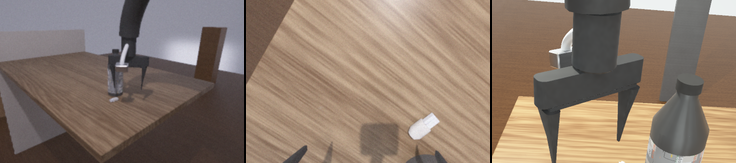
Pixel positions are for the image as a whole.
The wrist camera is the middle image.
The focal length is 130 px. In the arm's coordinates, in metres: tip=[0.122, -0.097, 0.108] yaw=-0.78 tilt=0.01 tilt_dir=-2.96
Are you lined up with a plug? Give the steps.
Plug: pixel (423, 126)
Where the gripper would land: (377, 114)
Offset right in the picture ≈ 0.056 m
Offset up in the picture ≈ -0.007 m
Picture right, in the arm's axes = (cos(yaw), sin(yaw)) = (cos(-0.78), sin(-0.78)) = (0.711, -0.703)
Picture up, in the arm's axes = (-sin(yaw), cos(yaw)) = (0.703, 0.711)
Move = offset right × picture right + offset up × picture up = 0.056 × (0.711, -0.703) + (-0.007) × (0.703, 0.711) = (0.035, -0.044) m
Target = tip + move = (0.122, -0.097) + (0.035, -0.044) = (0.157, -0.141) m
Distance to move = √(0.035² + (-0.044)²) = 0.056 m
Lined up (within 0.02 m)? 0.056 ≥ 0.02, so no
